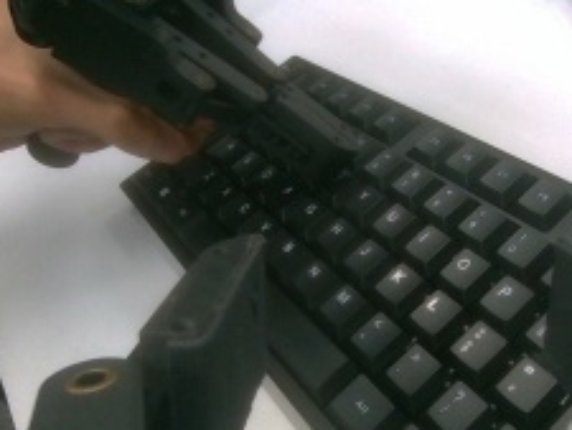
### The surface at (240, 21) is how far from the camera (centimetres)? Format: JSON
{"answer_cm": 24.6}

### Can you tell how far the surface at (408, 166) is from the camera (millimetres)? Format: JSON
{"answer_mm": 231}

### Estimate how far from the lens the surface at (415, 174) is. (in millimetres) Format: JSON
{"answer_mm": 225}

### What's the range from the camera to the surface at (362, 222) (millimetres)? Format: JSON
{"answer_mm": 222}

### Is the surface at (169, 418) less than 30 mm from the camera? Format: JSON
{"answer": false}

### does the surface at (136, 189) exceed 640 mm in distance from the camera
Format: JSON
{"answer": false}

